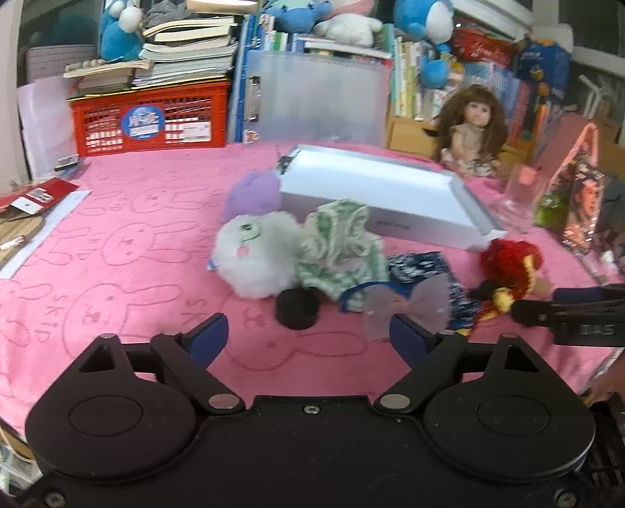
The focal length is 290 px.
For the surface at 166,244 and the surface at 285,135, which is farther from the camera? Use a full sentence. Of the two, the surface at 166,244 and the surface at 285,135, the farther is the surface at 285,135.
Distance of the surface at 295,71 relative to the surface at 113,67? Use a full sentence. Going straight from the surface at 113,67 to the surface at 295,71 covers 38.8 cm.
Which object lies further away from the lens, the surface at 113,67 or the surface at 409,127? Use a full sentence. Of the surface at 113,67 and the surface at 409,127, the camera is farther from the surface at 409,127.
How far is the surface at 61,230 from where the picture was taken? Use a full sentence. The surface at 61,230 appears at a camera distance of 26.3 cm.
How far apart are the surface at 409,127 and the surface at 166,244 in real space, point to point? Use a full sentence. The distance from the surface at 409,127 to the surface at 166,244 is 61.5 cm.
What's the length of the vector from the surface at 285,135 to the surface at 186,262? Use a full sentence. The real-world distance between the surface at 285,135 and the surface at 186,262 is approximately 43.5 cm.
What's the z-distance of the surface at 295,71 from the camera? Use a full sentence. Along the camera's viewing axis, the surface at 295,71 is 54.5 cm out.
